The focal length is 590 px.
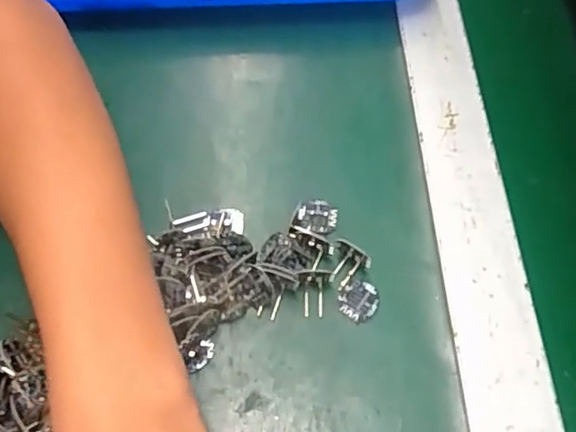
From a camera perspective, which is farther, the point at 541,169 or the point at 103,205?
the point at 541,169

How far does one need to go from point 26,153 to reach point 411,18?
316 mm

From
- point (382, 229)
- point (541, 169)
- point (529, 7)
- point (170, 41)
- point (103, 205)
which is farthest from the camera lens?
point (529, 7)

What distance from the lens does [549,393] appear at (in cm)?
31.4

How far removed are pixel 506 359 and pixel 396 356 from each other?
2.41 inches

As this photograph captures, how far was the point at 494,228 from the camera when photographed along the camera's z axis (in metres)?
0.36

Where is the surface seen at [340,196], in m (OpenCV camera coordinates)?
(0.033, -0.012, 0.370)

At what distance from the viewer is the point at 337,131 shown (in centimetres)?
39.4

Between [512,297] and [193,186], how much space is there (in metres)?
0.20

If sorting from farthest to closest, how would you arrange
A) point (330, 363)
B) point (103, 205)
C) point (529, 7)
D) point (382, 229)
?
point (529, 7) > point (382, 229) > point (330, 363) > point (103, 205)

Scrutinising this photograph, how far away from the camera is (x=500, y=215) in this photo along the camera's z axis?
1.198ft

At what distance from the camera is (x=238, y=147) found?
1.284 ft

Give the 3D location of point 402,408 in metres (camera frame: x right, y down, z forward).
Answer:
(0.060, 0.101, 0.309)

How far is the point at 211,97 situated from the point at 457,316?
0.22 m

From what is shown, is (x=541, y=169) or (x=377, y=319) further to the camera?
(x=541, y=169)

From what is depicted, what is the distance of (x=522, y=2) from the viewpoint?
0.66 metres

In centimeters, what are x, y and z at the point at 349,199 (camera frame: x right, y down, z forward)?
(3.9, -1.0, 36.9)

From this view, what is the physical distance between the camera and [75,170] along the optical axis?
265mm

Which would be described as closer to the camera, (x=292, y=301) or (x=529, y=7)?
(x=292, y=301)

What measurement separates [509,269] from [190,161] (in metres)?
0.21

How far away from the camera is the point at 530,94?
516 millimetres

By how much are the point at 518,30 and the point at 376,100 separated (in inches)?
14.16

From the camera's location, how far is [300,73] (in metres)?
0.43
